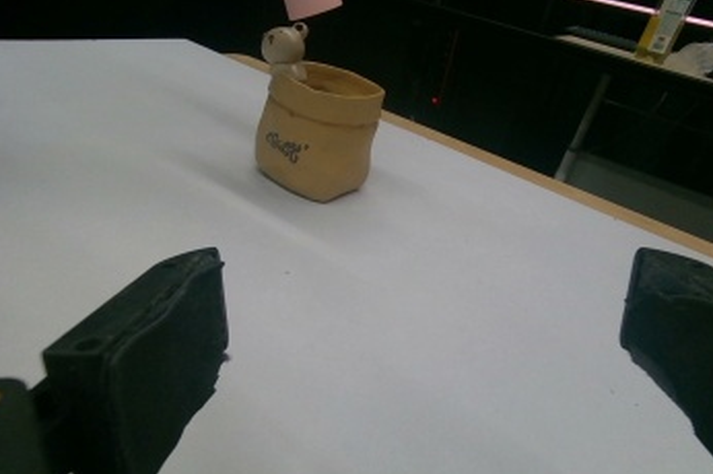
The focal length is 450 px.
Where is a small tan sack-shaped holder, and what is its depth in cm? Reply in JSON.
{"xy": [322, 110], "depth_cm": 28.0}
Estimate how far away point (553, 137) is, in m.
1.652
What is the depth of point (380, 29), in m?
1.600
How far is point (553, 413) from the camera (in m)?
0.198
